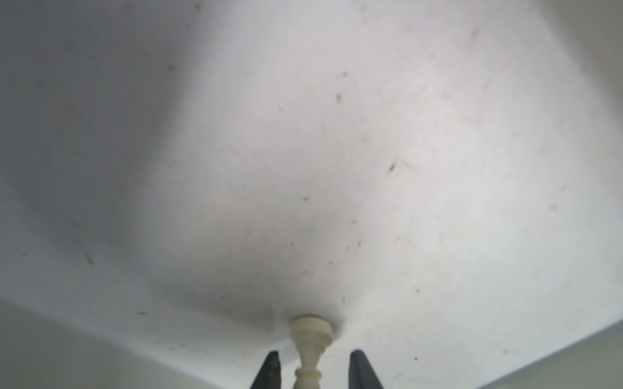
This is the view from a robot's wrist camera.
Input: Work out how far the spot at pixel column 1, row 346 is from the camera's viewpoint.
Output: Estimated at 9.8 centimeters.
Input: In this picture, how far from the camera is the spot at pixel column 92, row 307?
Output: It's 10.5 centimeters away.
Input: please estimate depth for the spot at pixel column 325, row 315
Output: Somewhere near 9.9 centimeters.
